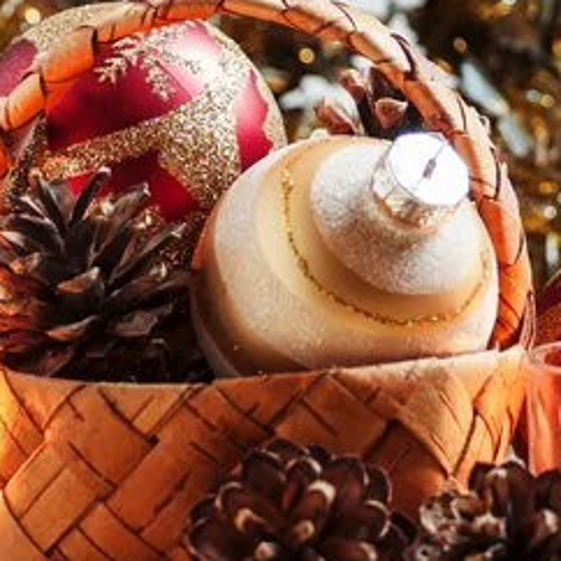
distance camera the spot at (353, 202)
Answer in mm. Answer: 655 mm.
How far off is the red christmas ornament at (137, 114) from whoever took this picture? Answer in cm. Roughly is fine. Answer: 70 cm.
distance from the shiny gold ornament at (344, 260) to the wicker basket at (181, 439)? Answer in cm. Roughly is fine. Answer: 5 cm.
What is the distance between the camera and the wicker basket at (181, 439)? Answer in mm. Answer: 651 mm.
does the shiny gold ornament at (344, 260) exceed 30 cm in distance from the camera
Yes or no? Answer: Yes.
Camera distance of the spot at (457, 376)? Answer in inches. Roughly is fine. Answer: 26 in.
